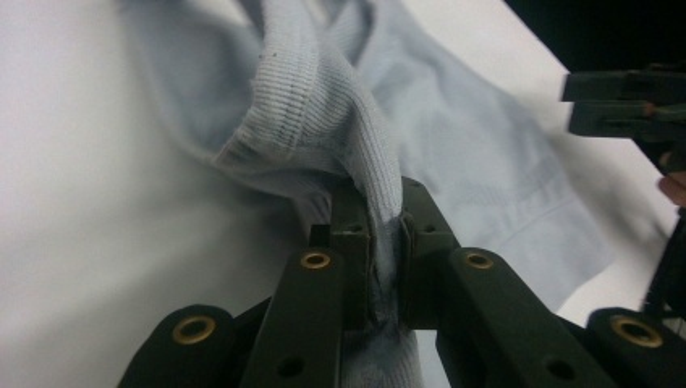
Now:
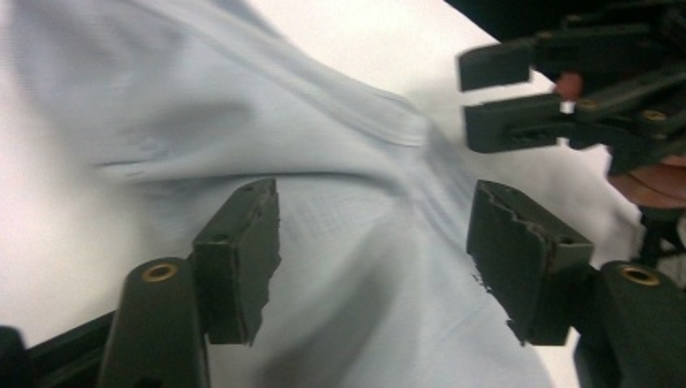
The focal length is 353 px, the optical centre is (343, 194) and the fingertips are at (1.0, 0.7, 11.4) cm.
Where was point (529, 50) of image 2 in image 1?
[620, 80]
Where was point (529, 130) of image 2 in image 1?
[619, 121]
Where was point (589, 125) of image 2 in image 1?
[663, 124]
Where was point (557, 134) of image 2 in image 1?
[638, 128]
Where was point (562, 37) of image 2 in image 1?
[647, 75]
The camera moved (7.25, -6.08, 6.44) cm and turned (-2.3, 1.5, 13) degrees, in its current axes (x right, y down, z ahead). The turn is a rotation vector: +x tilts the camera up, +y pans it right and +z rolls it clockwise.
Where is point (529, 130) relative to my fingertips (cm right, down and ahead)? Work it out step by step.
In image 1: (619, 121)
Lens distortion: small
With the camera's turn undone = (619, 121) rotated by (2.3, -1.5, -13) degrees = (583, 49)
Parallax in y = 49 - 130 = -81 px
Pixels from centre = 49 - 194 = -145 px
Depth = (focal length * move down - pixels from centre * move ahead) / parallax = (353 * (-6.08) - (-145) * 6.44) / (-81) = (-2146.24 - (-933.8)) / (-81) = -1212.44 / (-81) = 15.0 cm
Right of the camera ~ 8.0 cm
Down from the camera ~ -2.8 cm
Offset = (right, down, depth) - fingertips = (8.0, -2.8, 15.0) - (1.0, 0.7, 11.4) = (7.0, -3.5, 3.6) cm
Between the fingers? no
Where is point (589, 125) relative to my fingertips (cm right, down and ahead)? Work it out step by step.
In image 1: (663, 124)
Lens distortion: small
With the camera's turn undone = (663, 124) rotated by (2.3, -1.5, -13) degrees = (625, 42)
Parallax in y = 42 - 125 = -83 px
Pixels from centre = 42 - 194 = -152 px
Depth = (focal length * move down - pixels from centre * move ahead) / parallax = (353 * (-6.08) - (-152) * 6.44) / (-83) = (-2146.24 - (-978.88)) / (-83) = -1167.36 / (-83) = 14.1 cm
Right of the camera ~ 10.0 cm
Down from the camera ~ -2.8 cm
Offset = (right, down, depth) - fingertips = (10.0, -2.8, 14.1) - (1.0, 0.7, 11.4) = (9.0, -3.5, 2.7) cm
Between the fingers? no
